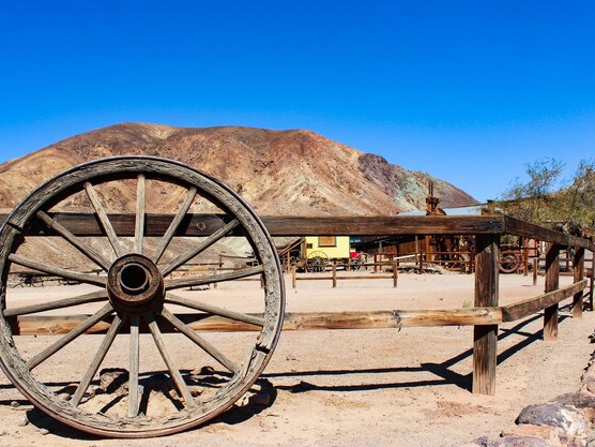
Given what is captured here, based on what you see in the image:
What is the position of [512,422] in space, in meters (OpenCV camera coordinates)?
(1.46, 1.35, 3.82)

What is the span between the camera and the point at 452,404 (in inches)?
170

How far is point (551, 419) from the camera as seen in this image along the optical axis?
283 centimetres

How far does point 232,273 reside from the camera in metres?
4.04

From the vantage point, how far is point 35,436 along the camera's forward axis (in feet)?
11.8

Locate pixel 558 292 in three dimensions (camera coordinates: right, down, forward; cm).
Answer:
(330, 87, 711)

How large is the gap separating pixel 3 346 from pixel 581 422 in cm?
341

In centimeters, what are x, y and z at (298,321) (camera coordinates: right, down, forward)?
(0, 75, 435)

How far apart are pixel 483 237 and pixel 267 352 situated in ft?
6.92

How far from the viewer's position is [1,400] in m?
4.49

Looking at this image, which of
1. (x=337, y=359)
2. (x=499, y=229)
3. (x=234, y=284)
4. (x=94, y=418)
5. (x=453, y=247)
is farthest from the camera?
(x=453, y=247)

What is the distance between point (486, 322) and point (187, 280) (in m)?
2.38

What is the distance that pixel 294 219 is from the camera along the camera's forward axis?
4310 millimetres

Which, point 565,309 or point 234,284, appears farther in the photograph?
point 234,284

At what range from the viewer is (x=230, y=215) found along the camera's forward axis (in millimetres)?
3994

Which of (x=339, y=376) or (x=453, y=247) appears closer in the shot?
(x=339, y=376)

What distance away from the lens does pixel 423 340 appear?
24.1ft

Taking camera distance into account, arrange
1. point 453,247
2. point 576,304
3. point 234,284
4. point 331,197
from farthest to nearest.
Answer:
point 331,197 → point 453,247 → point 234,284 → point 576,304

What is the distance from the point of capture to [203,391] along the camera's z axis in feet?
14.1

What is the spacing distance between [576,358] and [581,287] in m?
3.61

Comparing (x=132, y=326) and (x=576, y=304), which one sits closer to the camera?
(x=132, y=326)

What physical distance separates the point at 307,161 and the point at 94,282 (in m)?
73.6

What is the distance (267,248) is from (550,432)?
2017 mm
